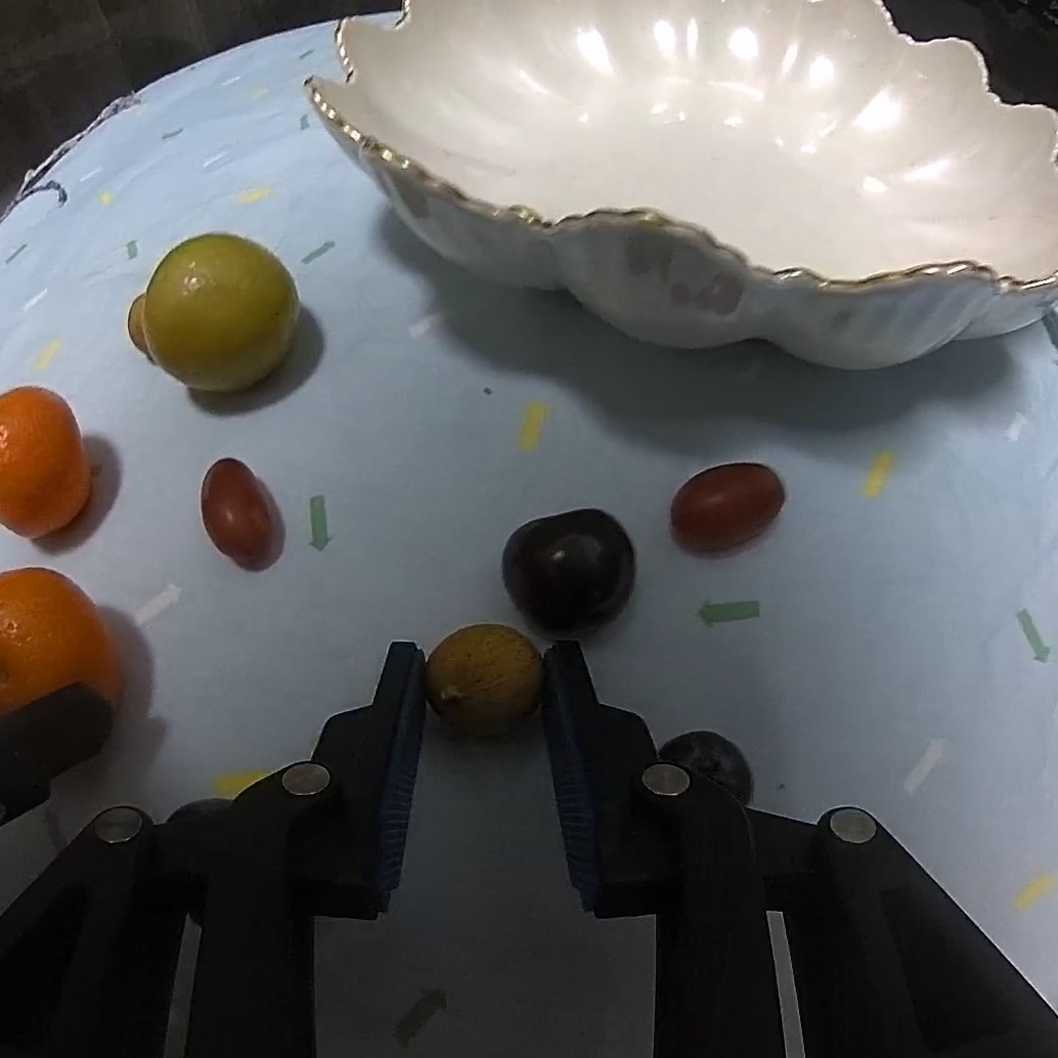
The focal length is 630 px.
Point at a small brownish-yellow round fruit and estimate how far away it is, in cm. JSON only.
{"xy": [482, 678], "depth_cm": 10.8}
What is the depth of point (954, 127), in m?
0.176
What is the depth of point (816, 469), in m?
0.148
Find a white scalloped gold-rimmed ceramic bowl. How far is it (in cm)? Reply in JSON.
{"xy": [720, 157], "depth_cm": 21.7}
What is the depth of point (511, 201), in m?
0.206
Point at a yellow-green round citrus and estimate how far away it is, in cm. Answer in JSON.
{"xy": [220, 304], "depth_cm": 15.3}
